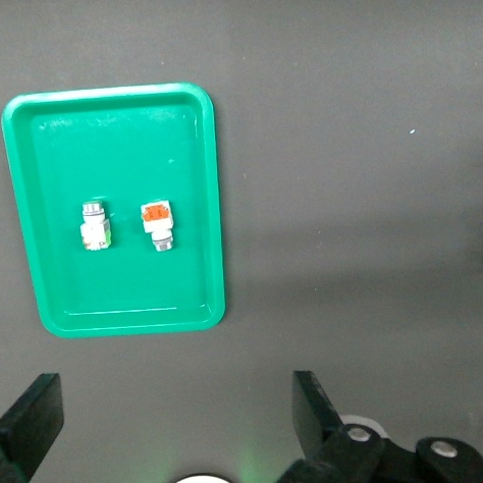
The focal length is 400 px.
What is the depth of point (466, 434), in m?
0.649
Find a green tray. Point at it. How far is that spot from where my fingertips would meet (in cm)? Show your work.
Where the fingertips would meet: at (179, 398), depth ~ 16.4 cm
Green tray: at (126, 147), depth ~ 52.0 cm
Ahead = object depth - fingertip depth = 52.0 - 16.4 = 35.6 cm
Right of the fingertips ~ -9.1 cm
Down from the fingertips ~ -19.6 cm
Total distance = sqrt(ahead**2 + right**2 + down**2) = sqrt(35.6**2 + (-9.1)**2 + (-19.6)**2) = 41.6 cm
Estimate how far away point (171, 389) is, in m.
0.625
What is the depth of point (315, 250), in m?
0.561
